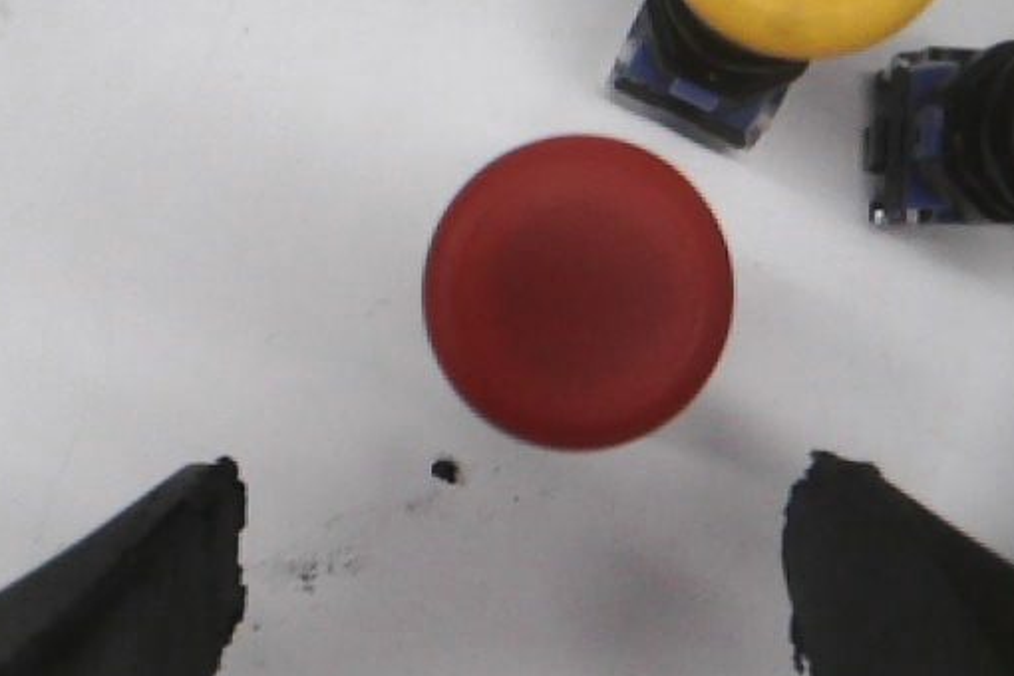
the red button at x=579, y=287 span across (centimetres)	4
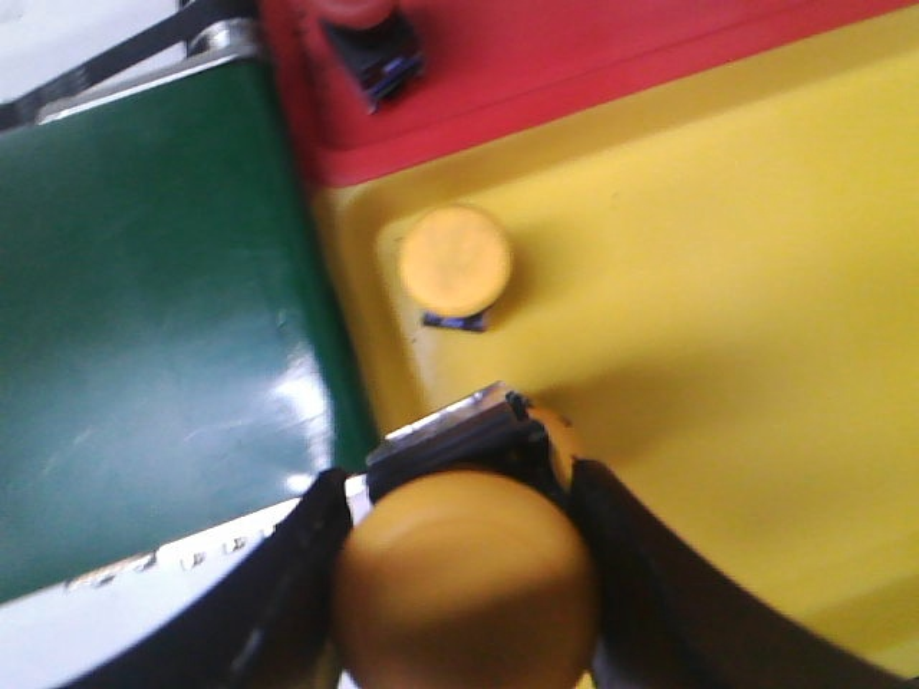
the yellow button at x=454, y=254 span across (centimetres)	4
